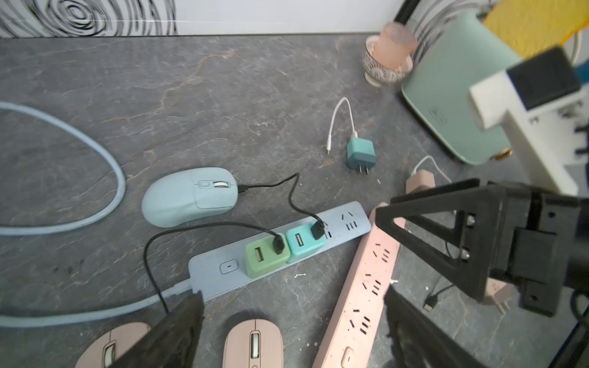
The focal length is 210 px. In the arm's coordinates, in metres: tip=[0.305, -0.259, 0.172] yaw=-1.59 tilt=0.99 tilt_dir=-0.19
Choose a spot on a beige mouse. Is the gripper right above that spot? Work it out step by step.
Beige mouse: at (254, 339)
Spot straight below the gripper: (254, 304)
Gap right in the image ~ 0.000 m
Gap up in the image ~ -0.028 m
Image right, in the arm's axes = (cos(yaw), sin(yaw)) = (cos(-1.59), sin(-1.59)) = (-0.019, -1.000)
Image up, in the arm's axes = (-sin(yaw), cos(yaw)) = (1.000, -0.019)
Move = gap right * image right + gap up * image up = 0.000 * (-0.019, -1.000) + (-0.028) * (1.000, -0.019) = (-0.028, 0.001) m
Goal = tip + move = (0.305, -0.259) + (-0.028, 0.001) = (0.277, -0.258) m
Length of the move = sqrt((-0.028)**2 + 0.001**2) = 0.028 m
Lined up (within 0.02 m)? 0.028 >= 0.02, so no
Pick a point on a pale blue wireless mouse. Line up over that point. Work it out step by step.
Pale blue wireless mouse: at (195, 193)
Spot straight below the gripper: (254, 304)
Gap right in the image ~ -0.081 m
Gap up in the image ~ 0.105 m
Image right, in the arm's axes = (cos(yaw), sin(yaw)) = (cos(-1.59), sin(-1.59)) = (-0.019, -1.000)
Image up, in the arm's axes = (-sin(yaw), cos(yaw)) = (1.000, -0.019)
Move = gap right * image right + gap up * image up = -0.081 * (-0.019, -1.000) + 0.105 * (1.000, -0.019) = (0.107, 0.079) m
Goal = tip + move = (0.305, -0.259) + (0.107, 0.079) = (0.412, -0.180) m
Length of the move = sqrt(0.107**2 + 0.079**2) = 0.133 m
Already lined up (within 0.02 m)? 0.133 >= 0.02, so no
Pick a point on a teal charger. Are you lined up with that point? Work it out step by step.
Teal charger: at (303, 246)
Spot straight below the gripper: (254, 304)
Gap right in the image ~ 0.037 m
Gap up in the image ~ 0.048 m
Image right, in the arm's axes = (cos(yaw), sin(yaw)) = (cos(-1.59), sin(-1.59)) = (-0.019, -1.000)
Image up, in the arm's axes = (-sin(yaw), cos(yaw)) = (1.000, -0.019)
Move = gap right * image right + gap up * image up = 0.037 * (-0.019, -1.000) + 0.048 * (1.000, -0.019) = (0.047, -0.038) m
Goal = tip + move = (0.305, -0.259) + (0.047, -0.038) = (0.352, -0.297) m
Length of the move = sqrt(0.047**2 + (-0.038)**2) = 0.060 m
Lined up (within 0.02 m)? 0.060 >= 0.02, so no
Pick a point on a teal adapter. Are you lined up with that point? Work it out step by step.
Teal adapter: at (360, 147)
Spot straight below the gripper: (254, 304)
Gap right in the image ~ 0.156 m
Gap up in the image ~ 0.218 m
Image right, in the arm's axes = (cos(yaw), sin(yaw)) = (cos(-1.59), sin(-1.59)) = (-0.019, -1.000)
Image up, in the arm's axes = (-sin(yaw), cos(yaw)) = (1.000, -0.019)
Move = gap right * image right + gap up * image up = 0.156 * (-0.019, -1.000) + 0.218 * (1.000, -0.019) = (0.215, -0.160) m
Goal = tip + move = (0.305, -0.259) + (0.215, -0.160) = (0.520, -0.419) m
Length of the move = sqrt(0.215**2 + (-0.160)**2) = 0.268 m
Lined up (within 0.02 m)? 0.268 >= 0.02, so no
